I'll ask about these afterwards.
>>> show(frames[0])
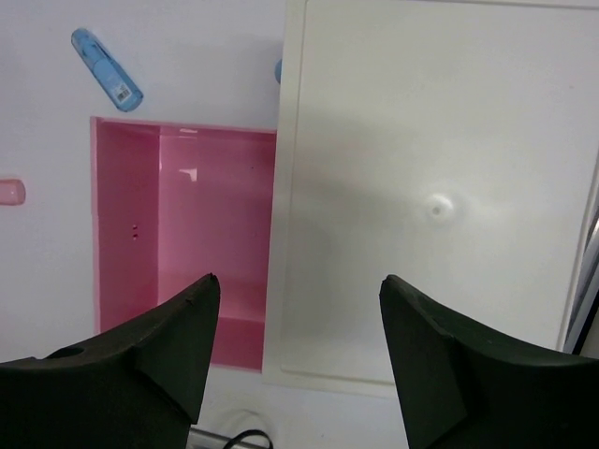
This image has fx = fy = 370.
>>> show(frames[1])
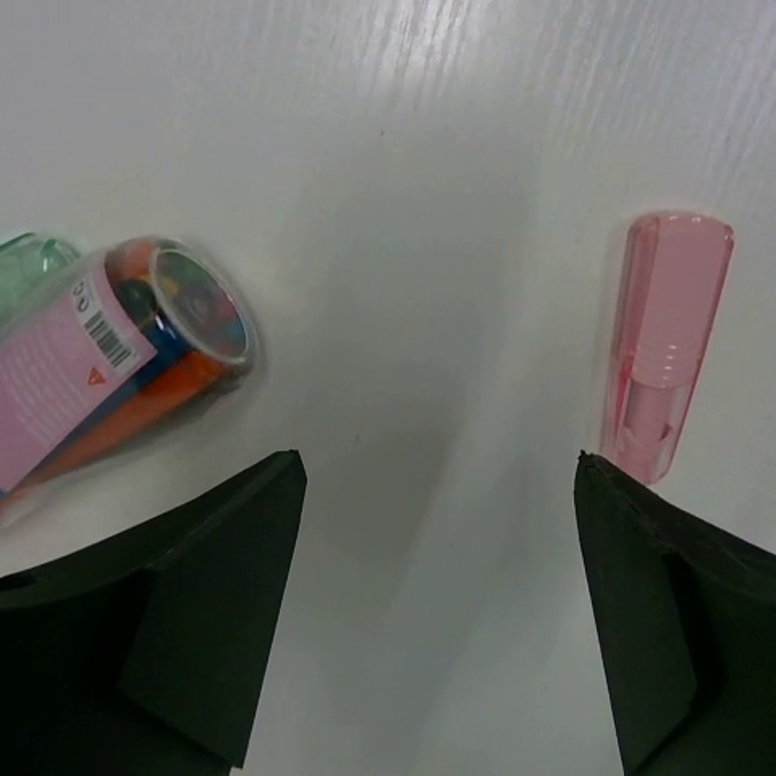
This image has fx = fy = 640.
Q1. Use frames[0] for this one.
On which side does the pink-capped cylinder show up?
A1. Left

